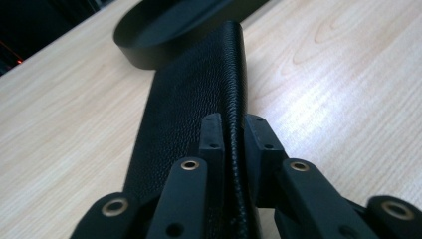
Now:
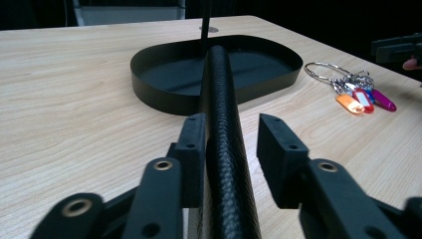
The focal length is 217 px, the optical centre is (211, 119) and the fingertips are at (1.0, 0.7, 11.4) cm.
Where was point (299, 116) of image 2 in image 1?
[315, 7]
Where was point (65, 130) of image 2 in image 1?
[79, 119]
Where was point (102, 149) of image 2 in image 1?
[106, 125]
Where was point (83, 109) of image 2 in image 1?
[90, 95]
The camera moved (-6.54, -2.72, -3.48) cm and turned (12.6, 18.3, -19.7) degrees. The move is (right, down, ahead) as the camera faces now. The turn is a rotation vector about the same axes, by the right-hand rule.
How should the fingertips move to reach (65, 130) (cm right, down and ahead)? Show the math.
Match in image 1: (79, 119)
Lens distortion: small
Corrected for the turn = (79, 119) rotated by (-12.6, -18.3, 19.7) degrees = (-41, 101)
Parallax in x = -41 − 65 = -106 px
Pixels from centre = -41 − 211 = -252 px
Depth = (focal length × move right − pixels from centre × move ahead) ÷ parallax = (217 × (-6.54) − (-252) × (-3.48)) ÷ (-106) = (-1419.18 − 876.96) ÷ (-106) = -2296.14 ÷ (-106) = 21.7 cm
Right of the camera ≈ -14.8 cm
Down from the camera ≈ 1.1 cm
Offset = (right, down, depth) − fingertips = (-14.8, 1.1, 21.7) − (1.0, 0.7, 11.4) = (-15.8, 0.4, 10.3) cm
Between the fingers? no
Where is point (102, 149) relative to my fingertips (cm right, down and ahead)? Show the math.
Match in image 1: (106, 125)
Lens distortion: small
Corrected for the turn = (106, 125) rotated by (-12.6, -18.3, 19.7) degrees = (-4, 121)
Parallax in x = -4 − 102 = -106 px
Pixels from centre = -4 − 211 = -215 px
Depth = (focal length × move right − pixels from centre × move ahead) ÷ parallax = (217 × (-6.54) − (-215) × (-3.48)) ÷ (-106) = (-1419.18 − 748.2) ÷ (-106) = -2167.38 ÷ (-106) = 20.4 cm
Right of the camera = (x − centre x) × depth ÷ focal length = (102 − 211) × 20.4 ÷ 217 = -10.2 cm
Down from the camera = (y − centre y) × depth ÷ focal length = (149 − 119) × 20.4 ÷ 217 = 2.8 cm
Offset = (right, down, depth) − fingertips = (-10.2, 2.8, 20.4) − (1.0, 0.7, 11.4) = (-11.2, 2.1, 9.0) cm
Between the fingers? no
